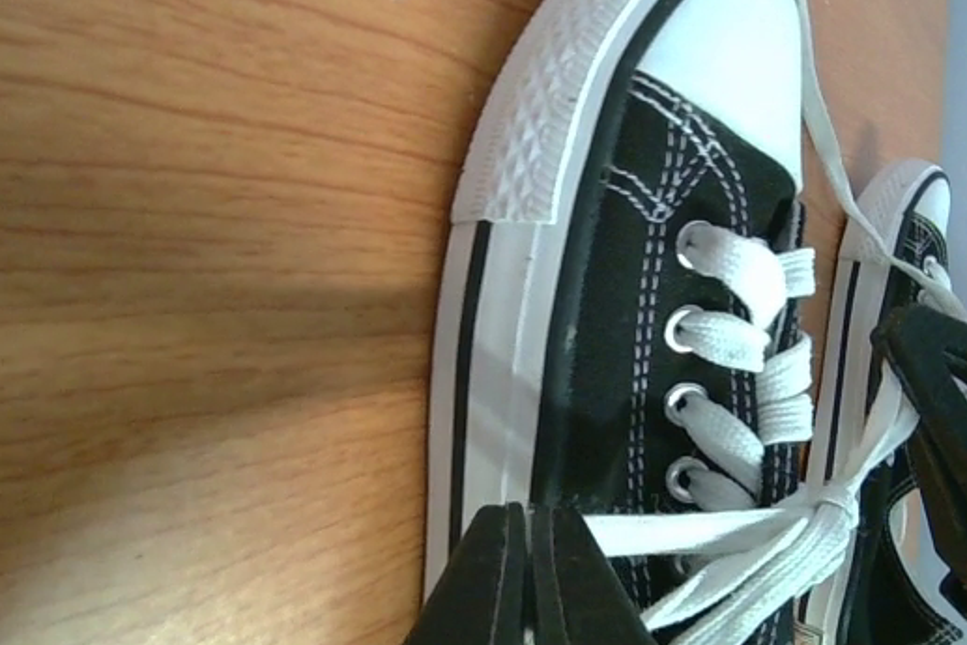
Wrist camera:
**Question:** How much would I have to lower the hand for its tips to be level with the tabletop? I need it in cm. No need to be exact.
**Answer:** 4

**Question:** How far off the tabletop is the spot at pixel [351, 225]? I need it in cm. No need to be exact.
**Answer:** 0

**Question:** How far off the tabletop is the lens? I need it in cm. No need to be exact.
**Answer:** 10

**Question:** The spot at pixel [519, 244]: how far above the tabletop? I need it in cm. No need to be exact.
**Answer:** 2

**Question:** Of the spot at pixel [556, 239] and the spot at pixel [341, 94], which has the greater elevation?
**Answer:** spot at pixel [556, 239]

